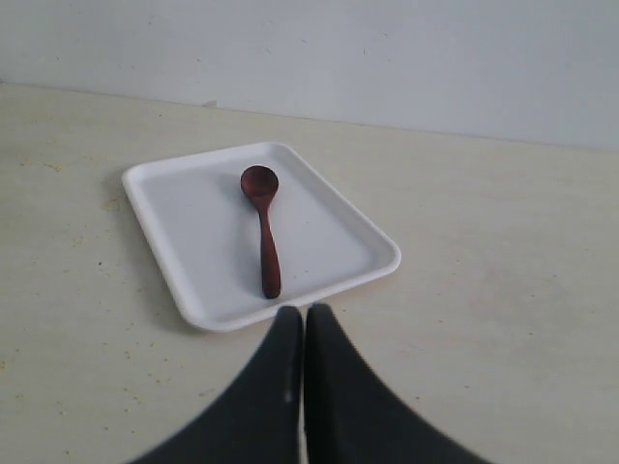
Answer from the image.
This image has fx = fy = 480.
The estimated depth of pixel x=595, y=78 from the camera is 59.8 cm.
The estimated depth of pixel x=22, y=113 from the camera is 62.6 cm.
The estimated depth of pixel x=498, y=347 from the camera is 35.8 cm.
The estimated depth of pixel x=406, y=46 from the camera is 60.6 cm.
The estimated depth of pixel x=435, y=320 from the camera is 37.6 cm.
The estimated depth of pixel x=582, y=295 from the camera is 41.4 cm.
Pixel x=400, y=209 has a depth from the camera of 50.6 cm.
